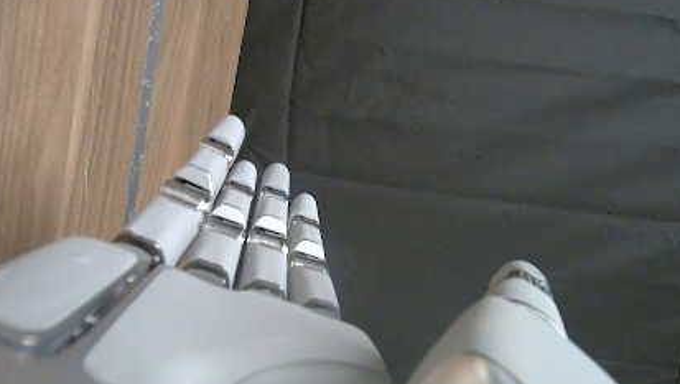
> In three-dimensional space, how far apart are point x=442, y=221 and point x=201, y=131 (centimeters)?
Somewhere around 40.0 cm.
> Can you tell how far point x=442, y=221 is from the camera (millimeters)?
Estimated at 622 mm.
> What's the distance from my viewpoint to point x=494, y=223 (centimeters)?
62.6 cm from the camera.
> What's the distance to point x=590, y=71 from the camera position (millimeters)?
Looks like 606 mm.
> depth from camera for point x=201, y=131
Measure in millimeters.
Close to 468 mm.
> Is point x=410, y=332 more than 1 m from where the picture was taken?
No.
